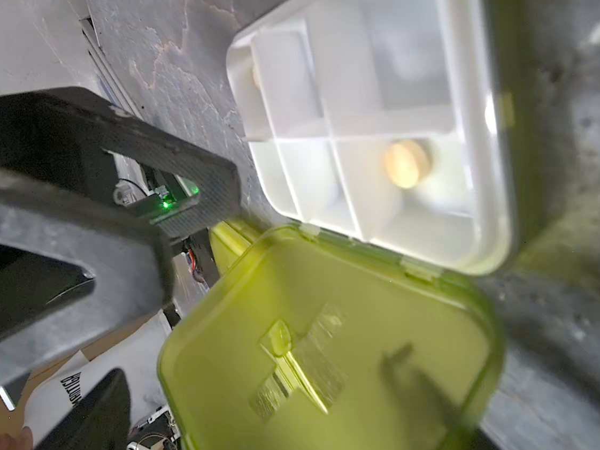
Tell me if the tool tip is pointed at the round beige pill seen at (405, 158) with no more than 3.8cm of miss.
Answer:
no
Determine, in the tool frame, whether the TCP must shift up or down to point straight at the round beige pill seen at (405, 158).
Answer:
up
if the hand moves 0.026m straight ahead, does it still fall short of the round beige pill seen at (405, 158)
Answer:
no
